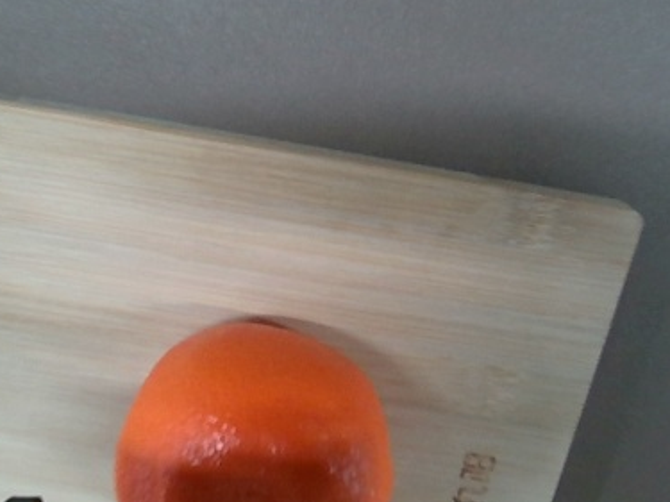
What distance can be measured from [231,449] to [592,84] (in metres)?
0.143

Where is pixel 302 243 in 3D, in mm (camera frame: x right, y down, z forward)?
(-10, -2, 204)

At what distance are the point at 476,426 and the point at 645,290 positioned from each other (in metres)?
0.068

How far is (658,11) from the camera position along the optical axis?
0.655 feet

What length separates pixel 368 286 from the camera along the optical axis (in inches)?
8.17

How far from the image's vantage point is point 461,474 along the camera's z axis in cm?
22.5

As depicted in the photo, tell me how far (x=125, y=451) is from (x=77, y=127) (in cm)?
9.1

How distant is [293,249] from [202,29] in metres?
0.068

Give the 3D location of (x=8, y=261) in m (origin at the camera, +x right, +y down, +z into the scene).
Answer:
(-0.099, 0.003, 0.203)

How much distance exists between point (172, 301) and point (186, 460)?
57 mm

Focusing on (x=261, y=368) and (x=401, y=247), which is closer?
(x=261, y=368)

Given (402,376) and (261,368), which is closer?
(261,368)

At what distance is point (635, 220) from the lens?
0.203 meters

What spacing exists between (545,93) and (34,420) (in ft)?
0.617

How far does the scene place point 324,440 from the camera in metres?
0.169

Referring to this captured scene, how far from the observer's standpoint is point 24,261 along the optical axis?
0.667 ft

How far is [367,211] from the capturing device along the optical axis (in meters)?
0.202

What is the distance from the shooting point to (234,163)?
7.78 inches

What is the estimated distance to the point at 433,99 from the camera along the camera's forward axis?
0.671 feet

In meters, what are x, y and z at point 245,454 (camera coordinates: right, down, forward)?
(-0.022, 0.049, 0.165)

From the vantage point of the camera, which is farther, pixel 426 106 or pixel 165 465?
pixel 426 106
